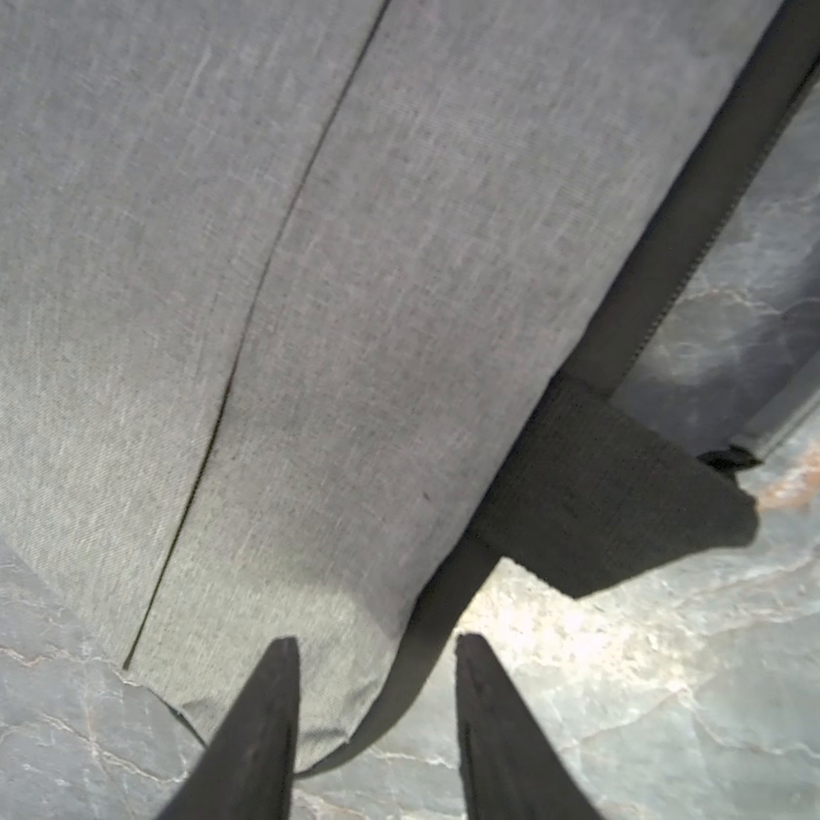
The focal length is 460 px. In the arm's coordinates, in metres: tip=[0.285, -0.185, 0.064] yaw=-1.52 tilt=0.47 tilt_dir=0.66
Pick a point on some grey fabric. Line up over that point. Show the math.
Grey fabric: pixel (521, 121)
Spot straight below the gripper: (385, 622)
Offset right in the picture ≈ 0.028 m
Offset up in the picture ≈ 0.100 m
Picture right, in the arm's axes = (cos(yaw), sin(yaw)) = (cos(-1.52), sin(-1.52)) = (0.051, -0.999)
Picture up, in the arm's axes = (-sin(yaw), cos(yaw)) = (0.999, 0.051)
Move = offset right * picture right + offset up * picture up = 0.028 * (0.051, -0.999) + 0.100 * (0.999, 0.051) = (0.101, -0.023) m
Target = tip + move = (0.285, -0.185) + (0.101, -0.023) = (0.386, -0.208) m
Distance to move = sqrt(0.101^2 + (-0.023)^2) = 0.104 m
Lined up to begin with (within 0.02 m)? 0.104 >= 0.02, so no
